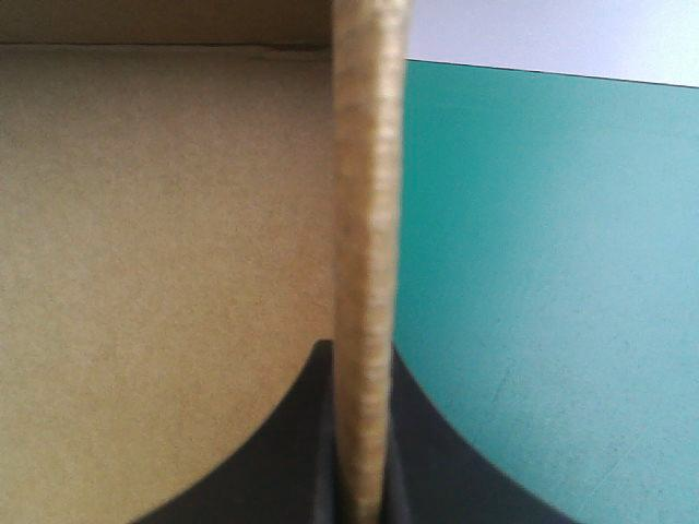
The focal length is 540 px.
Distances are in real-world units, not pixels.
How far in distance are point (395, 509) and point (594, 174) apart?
1.445 ft

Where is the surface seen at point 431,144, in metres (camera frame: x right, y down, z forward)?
(0.080, -0.089, 0.519)

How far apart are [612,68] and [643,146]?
10.2 centimetres

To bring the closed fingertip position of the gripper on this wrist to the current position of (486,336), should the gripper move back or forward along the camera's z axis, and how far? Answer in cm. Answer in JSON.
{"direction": "forward", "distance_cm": 28.7}

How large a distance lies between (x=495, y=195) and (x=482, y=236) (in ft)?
0.13

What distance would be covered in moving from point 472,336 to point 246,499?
368 millimetres

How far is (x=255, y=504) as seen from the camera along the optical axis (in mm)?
61

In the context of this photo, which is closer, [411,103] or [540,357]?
[540,357]

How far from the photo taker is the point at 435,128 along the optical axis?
0.53 m

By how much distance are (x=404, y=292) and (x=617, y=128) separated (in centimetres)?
22.9

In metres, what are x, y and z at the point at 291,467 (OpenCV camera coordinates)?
(-0.008, 0.030, 0.071)

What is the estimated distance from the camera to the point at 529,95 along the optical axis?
0.51 metres

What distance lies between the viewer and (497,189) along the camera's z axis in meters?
0.47

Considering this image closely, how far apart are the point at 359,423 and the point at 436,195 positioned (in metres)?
0.42

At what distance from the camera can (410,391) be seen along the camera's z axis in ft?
0.31

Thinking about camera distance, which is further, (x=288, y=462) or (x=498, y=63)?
(x=498, y=63)

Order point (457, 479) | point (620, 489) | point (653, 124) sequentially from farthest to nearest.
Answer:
point (653, 124) > point (620, 489) > point (457, 479)

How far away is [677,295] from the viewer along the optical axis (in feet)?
1.25

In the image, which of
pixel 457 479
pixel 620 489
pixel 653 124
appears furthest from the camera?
pixel 653 124

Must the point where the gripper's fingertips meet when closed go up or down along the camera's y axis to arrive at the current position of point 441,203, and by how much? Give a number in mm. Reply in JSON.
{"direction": "up", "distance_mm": 62}

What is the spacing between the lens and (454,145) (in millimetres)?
509

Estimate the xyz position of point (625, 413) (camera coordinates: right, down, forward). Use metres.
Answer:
(0.181, 0.116, 0.357)

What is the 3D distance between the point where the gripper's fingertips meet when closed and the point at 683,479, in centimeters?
31.2

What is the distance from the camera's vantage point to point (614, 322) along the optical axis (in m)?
0.39

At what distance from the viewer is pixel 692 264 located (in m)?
0.39

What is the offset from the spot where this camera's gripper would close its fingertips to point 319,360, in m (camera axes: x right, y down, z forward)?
(-0.007, -0.008, -0.017)
